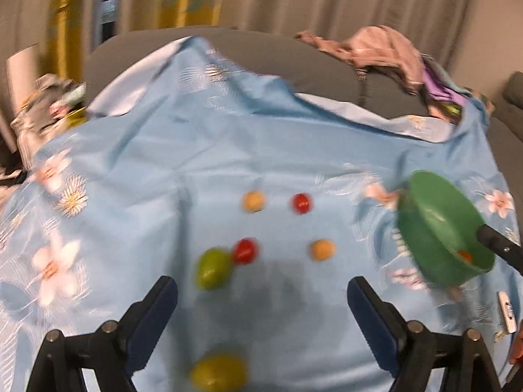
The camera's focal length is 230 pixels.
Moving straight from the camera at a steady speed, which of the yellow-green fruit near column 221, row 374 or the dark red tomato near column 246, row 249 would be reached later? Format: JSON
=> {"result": "the dark red tomato"}
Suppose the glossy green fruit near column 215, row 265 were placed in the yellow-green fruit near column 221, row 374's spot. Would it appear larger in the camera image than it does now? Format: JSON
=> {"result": "yes"}
